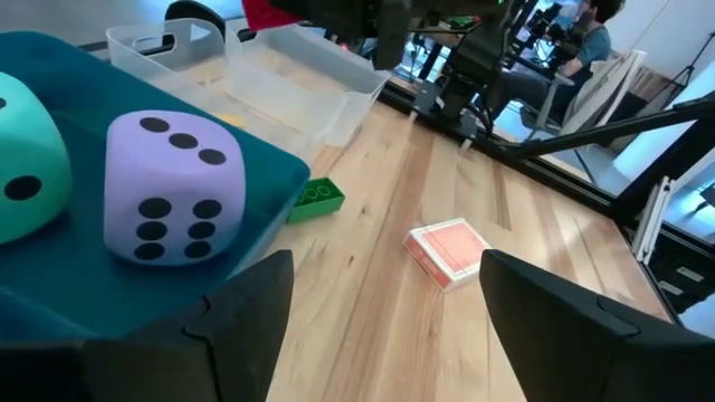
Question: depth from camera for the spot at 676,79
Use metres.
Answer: 3.897

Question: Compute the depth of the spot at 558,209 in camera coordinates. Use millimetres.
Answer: 598

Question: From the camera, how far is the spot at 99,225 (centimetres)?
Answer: 25.5

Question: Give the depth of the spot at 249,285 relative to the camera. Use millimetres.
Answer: 79

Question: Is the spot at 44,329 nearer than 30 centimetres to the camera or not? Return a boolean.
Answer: True

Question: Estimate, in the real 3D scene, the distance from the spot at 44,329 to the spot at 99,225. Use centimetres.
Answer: 12.5

